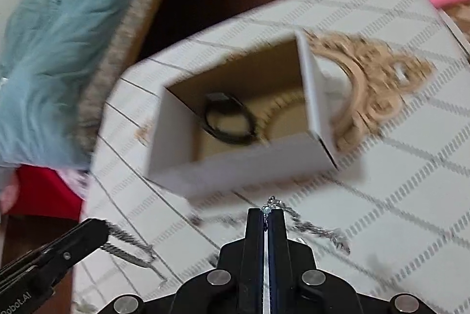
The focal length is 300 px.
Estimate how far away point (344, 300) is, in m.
0.07
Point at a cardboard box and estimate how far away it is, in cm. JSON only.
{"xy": [300, 147], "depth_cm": 23.0}
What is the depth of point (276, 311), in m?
0.07
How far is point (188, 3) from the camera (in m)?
1.55
